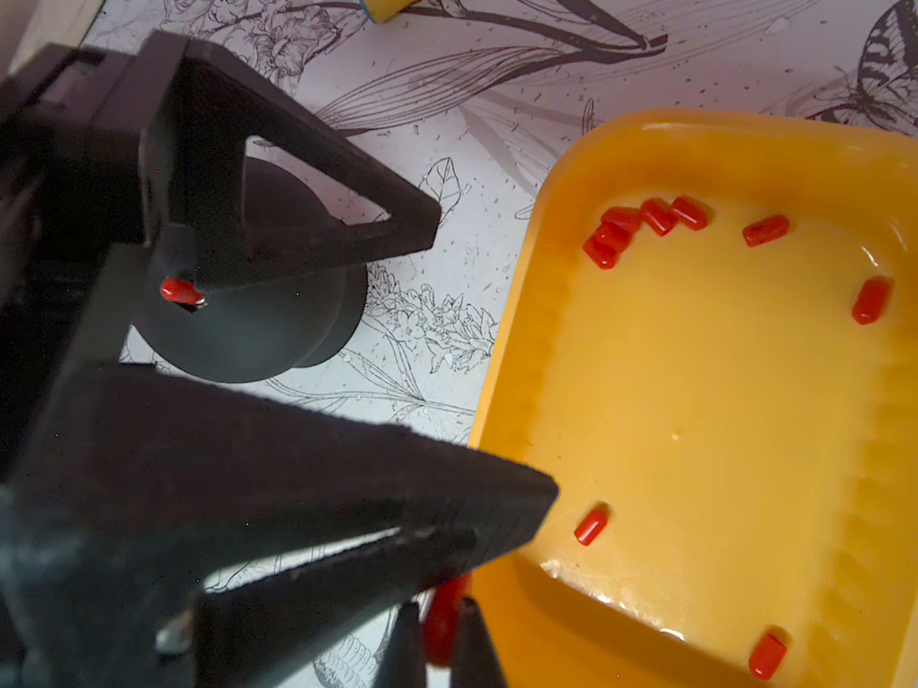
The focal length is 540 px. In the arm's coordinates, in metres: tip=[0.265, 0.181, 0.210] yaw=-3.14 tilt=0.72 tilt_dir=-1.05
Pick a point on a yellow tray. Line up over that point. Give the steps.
Yellow tray: at (770, 434)
Where the gripper would land: (591, 490)
Error right in the image ≈ 0.082 m
Error up in the image ≈ 0.028 m
Image right, in the arm's axes = (cos(yaw), sin(yaw)) = (cos(-3.14), sin(-3.14)) = (-1.000, -0.002)
Image up, in the arm's axes = (-sin(yaw), cos(yaw)) = (0.002, -1.000)
Move = error right × image right + error up × image up = 0.082 × (-1.000, -0.002) + 0.028 × (0.002, -1.000) = (-0.082, -0.028) m
Target = tip + move = (0.265, 0.181) + (-0.082, -0.028) = (0.183, 0.153) m
Length of the move = √((-0.082)² + (-0.028)²) = 0.087 m
Lined up to begin with (within 0.02 m)? 0.087 ≥ 0.02, so no
